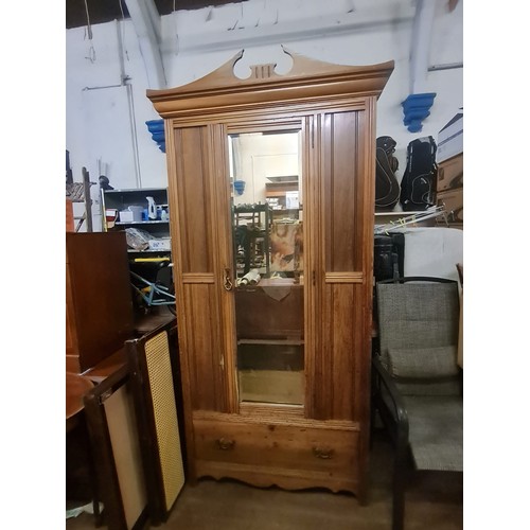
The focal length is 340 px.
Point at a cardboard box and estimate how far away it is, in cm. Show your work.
Pixel: (451, 138)
Endpoints: (439, 162), (462, 109)
Size in the image = sqrt((462 - 439)**2 + (162 - 109)**2) = 58 px
Actual size ~ 36.5 cm
Distance from the camera = focal length * actual size / size in the image = 340 * 36.5 / 58 = 214.0 cm
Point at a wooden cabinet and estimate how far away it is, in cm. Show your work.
Pixel: (297, 299)
Endpoints: (271, 67), (281, 487)
Size in the image = sqrt((281 - 271)**2 + (487 - 67)**2) = 420 px
Actual size ~ 213.4 cm
Distance from the camera = focal length * actual size / size in the image = 340 * 213.4 / 420 = 172.8 cm
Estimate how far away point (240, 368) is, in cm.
188.1
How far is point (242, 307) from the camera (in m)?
1.861
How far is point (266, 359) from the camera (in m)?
1.969
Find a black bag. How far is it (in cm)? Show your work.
Pixel: (419, 175)
Endpoints: (414, 210), (424, 137)
Size in the image = sqrt((424 - 414)**2 + (210 - 137)**2) = 74 px
Actual size ~ 50.4 cm
Distance from the camera = focal length * actual size / size in the image = 340 * 50.4 / 74 = 231.6 cm
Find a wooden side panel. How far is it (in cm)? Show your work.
Pixel: (341, 266)
Endpoints: (339, 419), (343, 111)
Size in the image = sqrt((343 - 339)**2 + (419 - 111)**2) = 308 px
Actual size ~ 148.7 cm
Distance from the camera = focal length * actual size / size in the image = 340 * 148.7 / 308 = 164.1 cm
